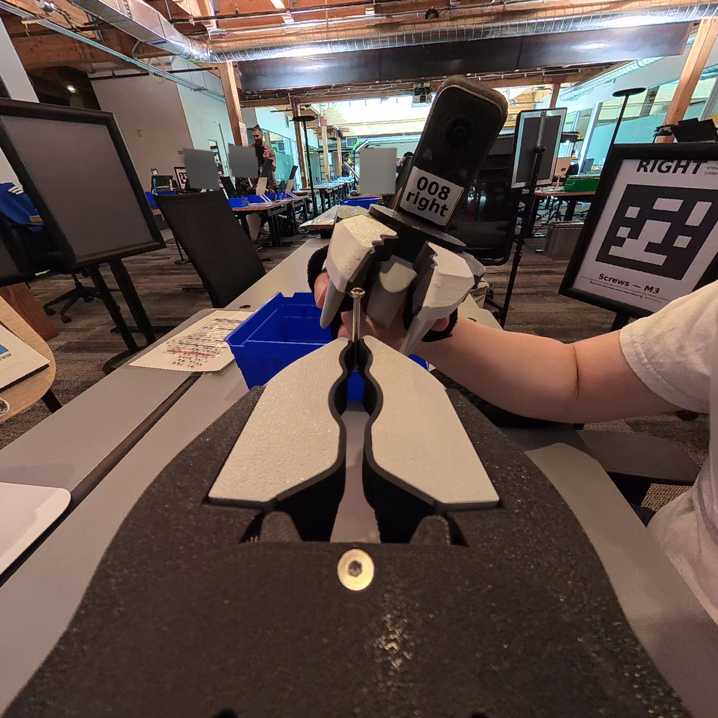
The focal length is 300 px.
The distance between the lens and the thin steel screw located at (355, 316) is 131 millimeters.
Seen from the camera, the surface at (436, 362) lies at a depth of 333 millimeters.
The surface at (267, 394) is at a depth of 92 millimeters.
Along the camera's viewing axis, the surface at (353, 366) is 126 millimeters out.
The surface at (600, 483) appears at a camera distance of 328 millimeters.
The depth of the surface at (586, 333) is 2087 millimeters.
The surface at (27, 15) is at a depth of 3449 millimeters.
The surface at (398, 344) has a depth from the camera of 235 millimeters.
